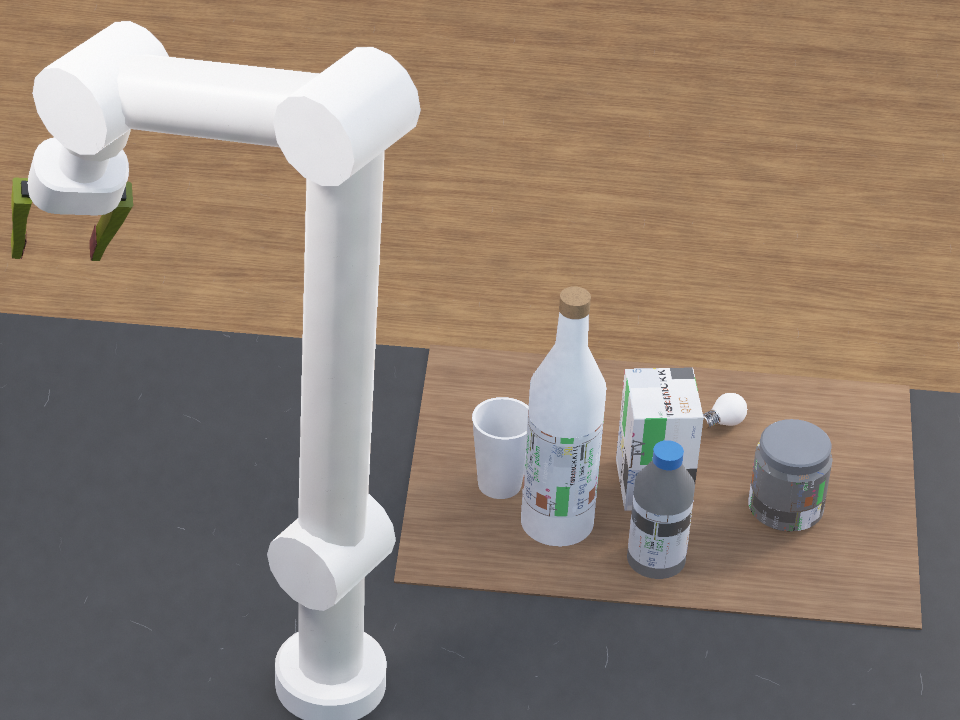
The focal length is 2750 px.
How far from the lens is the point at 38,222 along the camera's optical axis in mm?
4460

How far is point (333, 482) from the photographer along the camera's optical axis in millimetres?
2447

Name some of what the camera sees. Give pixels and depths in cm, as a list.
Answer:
- cup [500,445]: 281.3 cm
- bottle [564,432]: 272.1 cm

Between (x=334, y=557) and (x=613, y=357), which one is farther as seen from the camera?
(x=613, y=357)

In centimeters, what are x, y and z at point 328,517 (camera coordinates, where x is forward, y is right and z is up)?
(247.5, -13.7, -14.2)

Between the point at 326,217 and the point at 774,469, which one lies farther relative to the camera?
the point at 774,469

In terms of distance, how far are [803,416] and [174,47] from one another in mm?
2156

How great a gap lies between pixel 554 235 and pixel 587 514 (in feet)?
5.628

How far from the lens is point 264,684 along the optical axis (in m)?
2.665

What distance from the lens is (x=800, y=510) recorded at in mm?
2827

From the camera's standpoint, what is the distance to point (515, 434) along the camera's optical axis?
287.3 centimetres

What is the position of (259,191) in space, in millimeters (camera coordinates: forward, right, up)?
(4547, -365, 279)

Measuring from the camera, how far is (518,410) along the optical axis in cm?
285.5

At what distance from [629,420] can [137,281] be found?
5.575 feet

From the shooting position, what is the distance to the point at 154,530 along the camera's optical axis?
2.821m

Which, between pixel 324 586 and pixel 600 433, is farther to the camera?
pixel 600 433

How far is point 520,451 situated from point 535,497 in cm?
6.0

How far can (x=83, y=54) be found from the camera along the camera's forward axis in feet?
7.457
